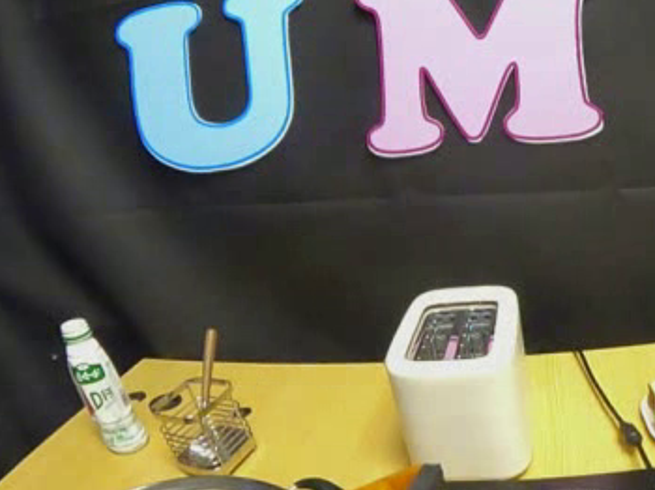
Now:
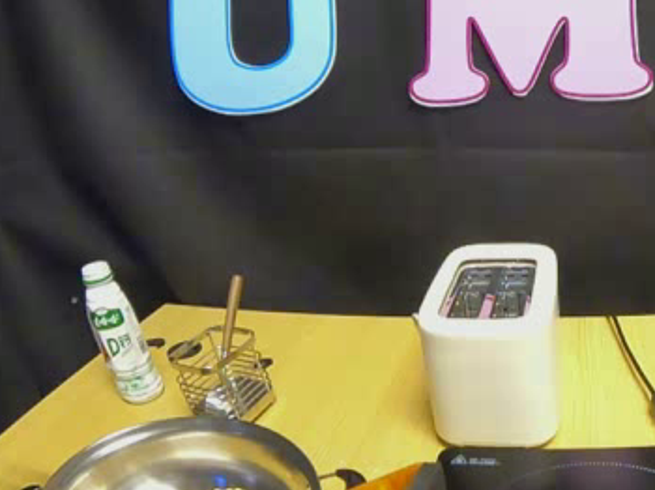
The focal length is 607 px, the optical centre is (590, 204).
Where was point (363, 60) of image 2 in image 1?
[321, 114]
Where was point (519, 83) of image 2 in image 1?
[473, 129]
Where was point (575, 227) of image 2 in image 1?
[535, 267]
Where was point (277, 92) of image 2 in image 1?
[239, 148]
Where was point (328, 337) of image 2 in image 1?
[303, 385]
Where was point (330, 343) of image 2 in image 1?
[305, 390]
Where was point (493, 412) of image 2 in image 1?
[465, 448]
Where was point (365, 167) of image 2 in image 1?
[328, 218]
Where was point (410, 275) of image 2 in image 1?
[378, 322]
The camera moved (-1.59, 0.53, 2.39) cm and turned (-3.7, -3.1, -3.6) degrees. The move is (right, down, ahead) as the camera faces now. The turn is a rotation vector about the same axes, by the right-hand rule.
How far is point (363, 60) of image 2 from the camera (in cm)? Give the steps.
Match in image 1: (321, 114)
Lens distortion: too large to triangulate
Depth ≈ 85.0 cm
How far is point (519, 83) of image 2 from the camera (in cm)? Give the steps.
Match in image 1: (473, 129)
Lens distortion: too large to triangulate
Depth ≈ 90.1 cm
